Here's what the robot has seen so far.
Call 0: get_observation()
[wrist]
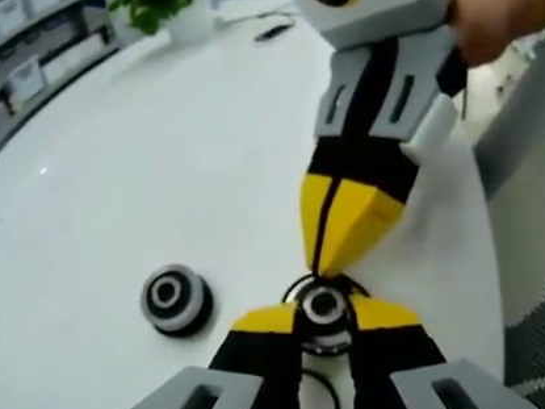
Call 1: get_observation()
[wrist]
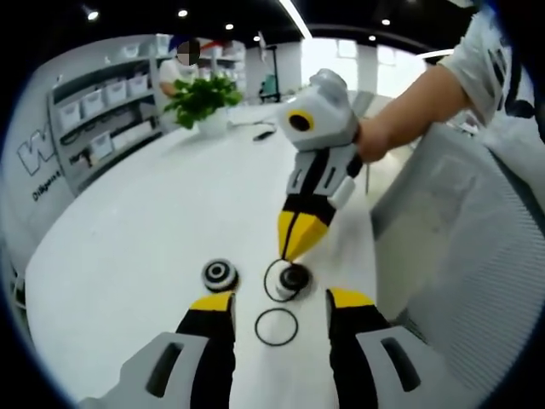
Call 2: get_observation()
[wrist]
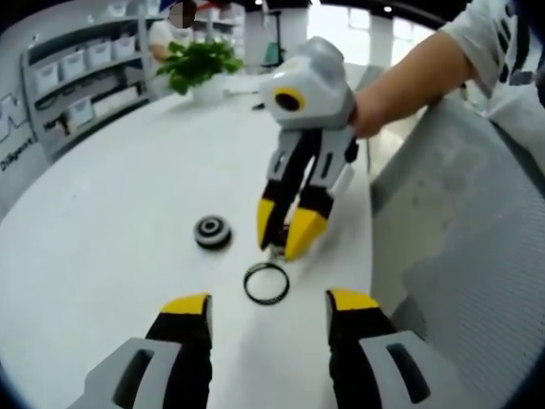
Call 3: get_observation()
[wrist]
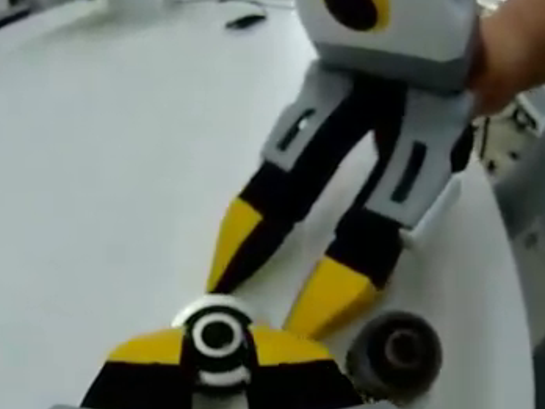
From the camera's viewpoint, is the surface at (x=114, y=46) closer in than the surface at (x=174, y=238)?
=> no
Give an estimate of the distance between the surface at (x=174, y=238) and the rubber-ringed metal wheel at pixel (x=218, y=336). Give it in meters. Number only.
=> 0.073
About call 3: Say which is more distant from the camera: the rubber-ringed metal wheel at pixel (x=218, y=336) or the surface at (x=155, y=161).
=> surface at (x=155, y=161)
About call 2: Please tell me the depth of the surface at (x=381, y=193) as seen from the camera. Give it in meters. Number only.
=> 0.296
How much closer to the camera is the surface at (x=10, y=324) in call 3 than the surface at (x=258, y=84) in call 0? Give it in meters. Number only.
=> 0.229
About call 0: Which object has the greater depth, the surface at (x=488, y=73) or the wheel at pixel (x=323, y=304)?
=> surface at (x=488, y=73)
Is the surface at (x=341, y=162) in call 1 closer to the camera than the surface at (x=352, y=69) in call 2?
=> yes
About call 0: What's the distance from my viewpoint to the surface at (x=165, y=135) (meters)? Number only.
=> 0.308
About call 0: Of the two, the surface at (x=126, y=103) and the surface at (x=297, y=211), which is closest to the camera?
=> surface at (x=297, y=211)
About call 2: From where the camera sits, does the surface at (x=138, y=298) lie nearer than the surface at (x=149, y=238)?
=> yes
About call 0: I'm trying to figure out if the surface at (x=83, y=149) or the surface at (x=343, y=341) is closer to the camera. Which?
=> surface at (x=343, y=341)
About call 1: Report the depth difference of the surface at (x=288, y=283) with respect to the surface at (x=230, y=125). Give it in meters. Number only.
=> -0.698
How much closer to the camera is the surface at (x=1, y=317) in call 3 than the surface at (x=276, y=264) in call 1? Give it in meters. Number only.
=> 0.096
